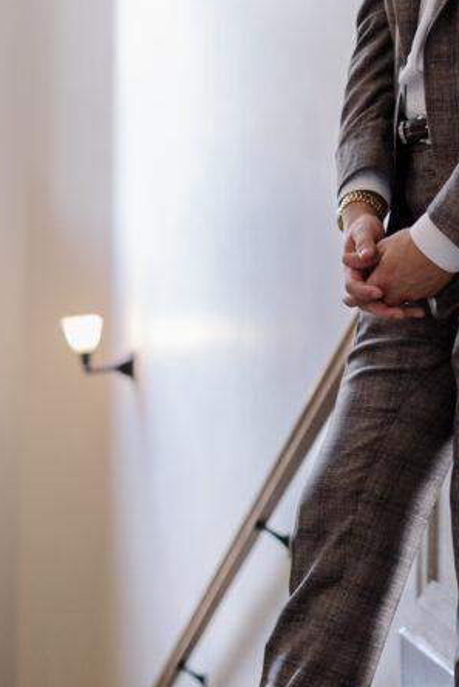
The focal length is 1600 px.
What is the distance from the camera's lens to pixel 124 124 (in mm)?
7565

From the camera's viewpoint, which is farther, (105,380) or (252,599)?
(105,380)

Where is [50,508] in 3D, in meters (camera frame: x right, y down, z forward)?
(-0.89, 0.82, 8.18)

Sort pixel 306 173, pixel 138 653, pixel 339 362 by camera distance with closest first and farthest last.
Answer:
1. pixel 339 362
2. pixel 306 173
3. pixel 138 653

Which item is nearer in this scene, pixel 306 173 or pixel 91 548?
pixel 306 173

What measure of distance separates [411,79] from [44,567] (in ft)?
21.0

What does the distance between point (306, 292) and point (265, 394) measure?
1.98 ft

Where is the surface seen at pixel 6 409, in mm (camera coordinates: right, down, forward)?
(-1112, 328, 8165)

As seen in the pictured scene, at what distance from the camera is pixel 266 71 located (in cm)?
472

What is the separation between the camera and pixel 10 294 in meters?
8.12

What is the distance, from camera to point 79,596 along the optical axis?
26.8 ft

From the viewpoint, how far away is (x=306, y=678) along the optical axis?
203cm

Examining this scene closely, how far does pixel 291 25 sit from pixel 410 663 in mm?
2153

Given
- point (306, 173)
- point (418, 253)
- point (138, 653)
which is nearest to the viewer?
point (418, 253)

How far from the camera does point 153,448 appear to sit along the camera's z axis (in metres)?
6.71

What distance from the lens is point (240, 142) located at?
5086 mm

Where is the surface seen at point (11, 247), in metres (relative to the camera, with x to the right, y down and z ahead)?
(-1.09, -0.48, 8.11)

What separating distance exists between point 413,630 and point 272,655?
0.83 metres

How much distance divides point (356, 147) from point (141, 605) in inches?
199

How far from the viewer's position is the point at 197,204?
5.85 m

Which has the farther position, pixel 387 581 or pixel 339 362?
pixel 339 362

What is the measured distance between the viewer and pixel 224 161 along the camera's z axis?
533 cm

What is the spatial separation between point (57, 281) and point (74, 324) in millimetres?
869
